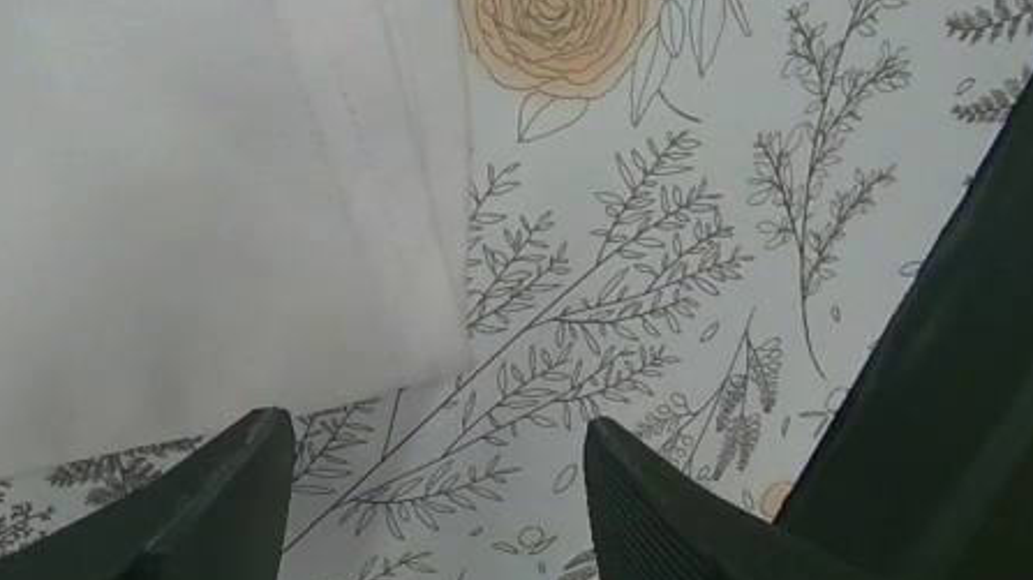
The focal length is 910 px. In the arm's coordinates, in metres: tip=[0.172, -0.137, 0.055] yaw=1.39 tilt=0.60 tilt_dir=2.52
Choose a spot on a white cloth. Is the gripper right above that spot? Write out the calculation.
White cloth: at (95, 116)
Spot straight below the gripper: (377, 345)
Gap right in the image ≈ -0.050 m
Gap up in the image ≈ 0.047 m
Image right, in the arm's axes = (cos(yaw), sin(yaw)) = (cos(1.39), sin(1.39)) = (0.180, 0.984)
Image up, in the arm's axes = (-sin(yaw), cos(yaw)) = (-0.984, 0.180)
Move = gap right · image right + gap up · image up = -0.050 · (0.180, 0.984) + 0.047 · (-0.984, 0.180) = (-0.055, -0.041) m
Target = tip + move = (0.172, -0.137) + (-0.055, -0.041) = (0.117, -0.178) m
Length of the move = √((-0.055)² + (-0.041)²) = 0.069 m
Lined up (within 0.02 m)? 0.069 ≥ 0.02, so no
